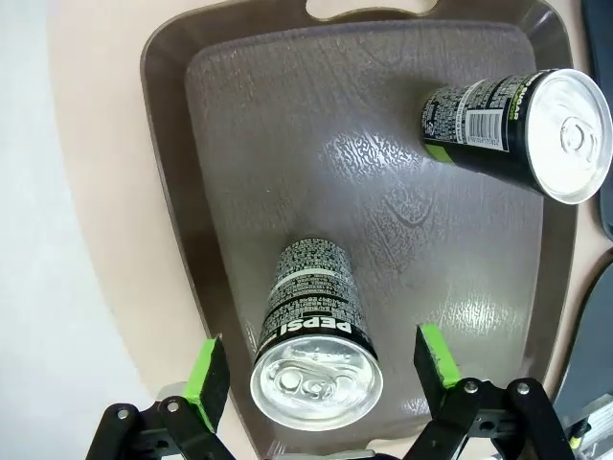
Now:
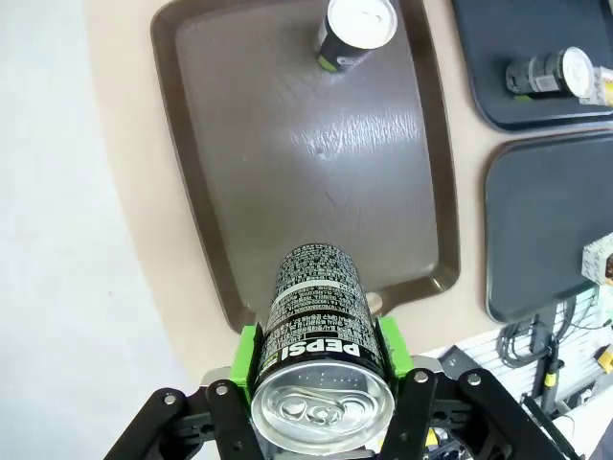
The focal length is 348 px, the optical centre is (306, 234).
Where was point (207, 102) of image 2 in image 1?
[239, 197]
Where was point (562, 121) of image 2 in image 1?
out of view
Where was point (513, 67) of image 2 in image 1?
out of view
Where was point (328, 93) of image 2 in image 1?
[431, 195]
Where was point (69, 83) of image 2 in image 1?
[26, 143]
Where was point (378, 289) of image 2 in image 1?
hidden
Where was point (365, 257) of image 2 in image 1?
hidden
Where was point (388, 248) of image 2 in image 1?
hidden
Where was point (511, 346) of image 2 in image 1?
hidden
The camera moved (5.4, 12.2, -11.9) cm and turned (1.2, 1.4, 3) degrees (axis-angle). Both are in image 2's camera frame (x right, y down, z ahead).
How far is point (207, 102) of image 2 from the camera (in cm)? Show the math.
In image 1: (239, 197)
Lens distortion: too large to triangulate
Depth ≈ 33.7 cm
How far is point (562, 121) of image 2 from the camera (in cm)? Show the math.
In image 1: out of view, so can't triangulate
Depth ≈ 37.0 cm
